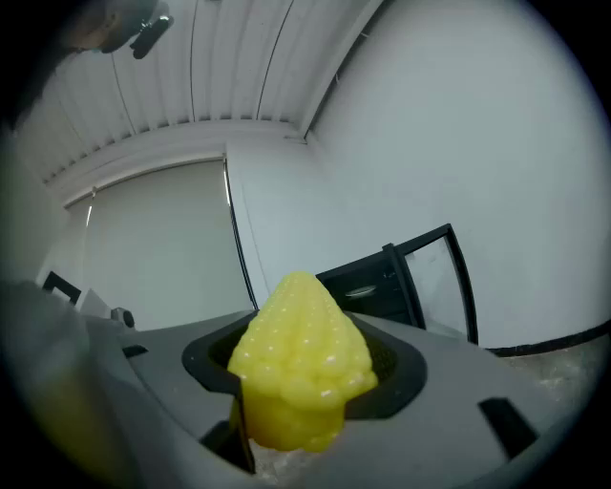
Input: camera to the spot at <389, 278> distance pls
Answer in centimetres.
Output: It's about 54.1 centimetres away.
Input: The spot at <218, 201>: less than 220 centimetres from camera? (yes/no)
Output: Yes.
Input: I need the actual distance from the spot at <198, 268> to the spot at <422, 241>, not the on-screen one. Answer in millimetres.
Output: Best guess: 1447 millimetres.
